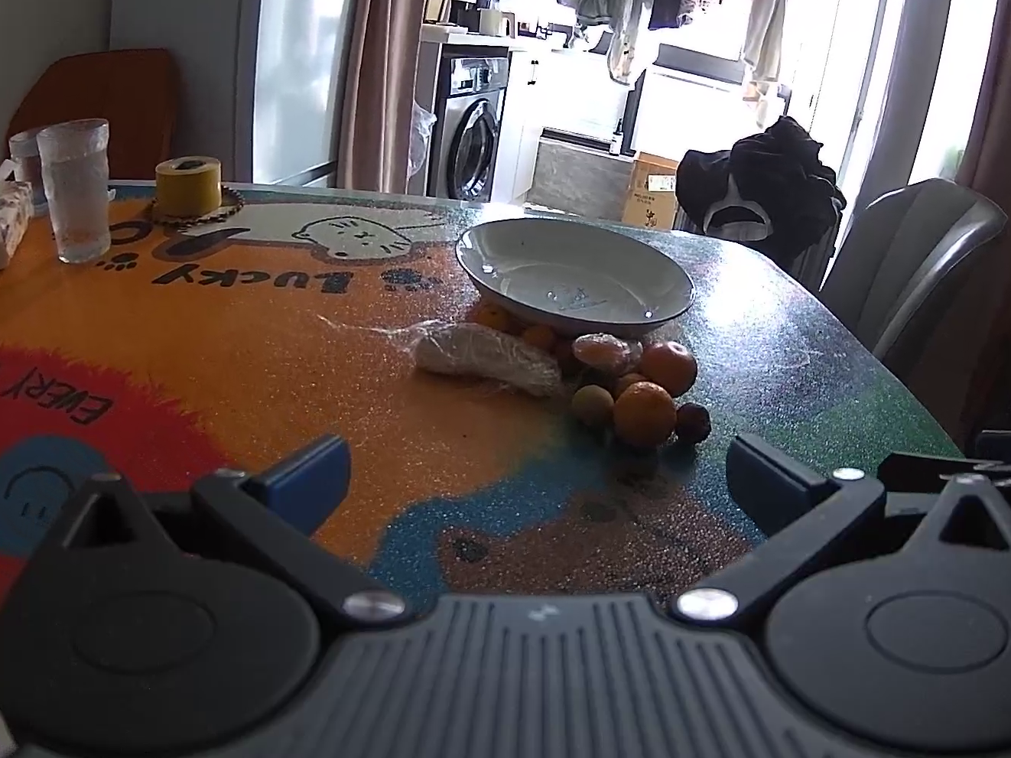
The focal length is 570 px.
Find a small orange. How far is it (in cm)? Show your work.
Position in the image: (644, 416)
Opposite edges: (644, 382), (644, 447)
Size in pixels = 447 − 382 = 65 px
Actual size ≈ 4.0 cm
Distance = focal length × actual size ÷ size in pixels = 570 × 4.0 ÷ 65 = 35.1 cm
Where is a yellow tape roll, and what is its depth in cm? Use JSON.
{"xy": [189, 181], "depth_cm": 52.1}
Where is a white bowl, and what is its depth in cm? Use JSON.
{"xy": [576, 278], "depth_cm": 52.8}
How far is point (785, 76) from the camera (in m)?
1.980
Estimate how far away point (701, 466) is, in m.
0.329
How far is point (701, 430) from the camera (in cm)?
34.0
